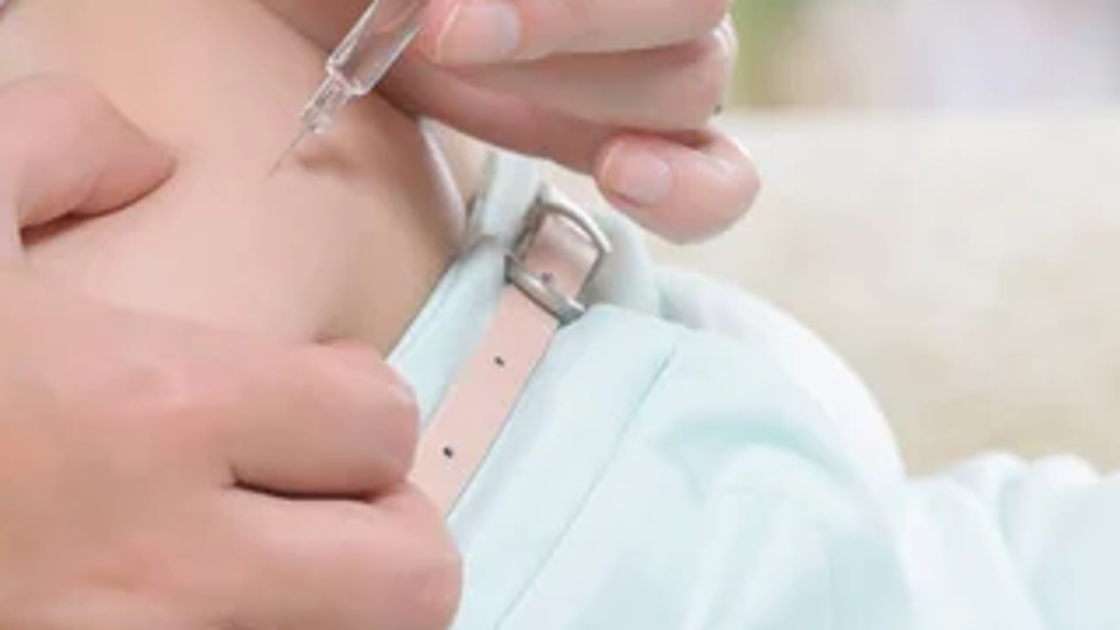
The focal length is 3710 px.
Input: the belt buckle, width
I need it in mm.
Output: 21
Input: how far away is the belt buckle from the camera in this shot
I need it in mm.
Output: 640
